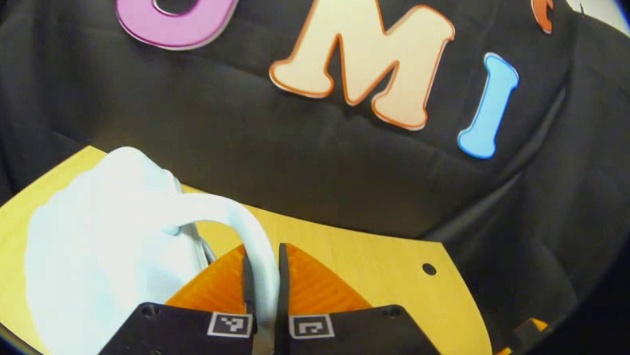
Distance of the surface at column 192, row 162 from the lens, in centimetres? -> 49.5 centimetres.
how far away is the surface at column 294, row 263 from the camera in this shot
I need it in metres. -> 0.121 metres.
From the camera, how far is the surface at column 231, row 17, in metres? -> 0.329 metres.
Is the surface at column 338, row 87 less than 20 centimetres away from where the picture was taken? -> No.
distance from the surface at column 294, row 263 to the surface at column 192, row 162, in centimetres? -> 45.6 centimetres.
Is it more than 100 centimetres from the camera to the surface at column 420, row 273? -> No.
